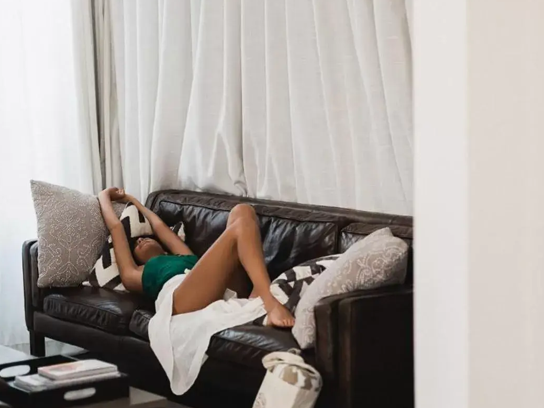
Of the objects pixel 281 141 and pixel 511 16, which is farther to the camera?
pixel 281 141

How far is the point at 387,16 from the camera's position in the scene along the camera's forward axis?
480cm

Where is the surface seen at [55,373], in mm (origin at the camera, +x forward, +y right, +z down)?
(3788, -709, 558)

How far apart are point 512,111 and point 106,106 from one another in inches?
175

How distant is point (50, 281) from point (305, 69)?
1528 mm

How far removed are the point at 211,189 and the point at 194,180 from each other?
0.50 feet

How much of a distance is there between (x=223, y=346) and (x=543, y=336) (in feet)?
6.53

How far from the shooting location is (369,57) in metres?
4.89

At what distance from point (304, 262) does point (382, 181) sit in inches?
20.1

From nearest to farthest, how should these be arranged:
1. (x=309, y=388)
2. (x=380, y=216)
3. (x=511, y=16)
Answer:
(x=511, y=16) → (x=309, y=388) → (x=380, y=216)

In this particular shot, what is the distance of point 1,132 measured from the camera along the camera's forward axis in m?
6.16

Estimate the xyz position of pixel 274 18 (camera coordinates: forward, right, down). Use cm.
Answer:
(540, 1, -88)

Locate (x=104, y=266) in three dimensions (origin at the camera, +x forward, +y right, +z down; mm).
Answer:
(5356, -779, 293)

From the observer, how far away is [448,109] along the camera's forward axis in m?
2.23

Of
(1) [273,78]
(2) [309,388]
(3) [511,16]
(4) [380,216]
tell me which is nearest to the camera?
(3) [511,16]

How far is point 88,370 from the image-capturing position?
3.82 meters

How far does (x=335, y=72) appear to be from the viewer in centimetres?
510

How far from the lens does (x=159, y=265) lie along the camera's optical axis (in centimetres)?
492

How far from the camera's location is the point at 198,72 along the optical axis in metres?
5.82

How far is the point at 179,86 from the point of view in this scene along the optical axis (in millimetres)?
6011

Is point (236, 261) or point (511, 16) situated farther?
point (236, 261)

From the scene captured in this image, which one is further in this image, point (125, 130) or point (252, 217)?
point (125, 130)

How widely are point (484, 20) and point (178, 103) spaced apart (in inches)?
155
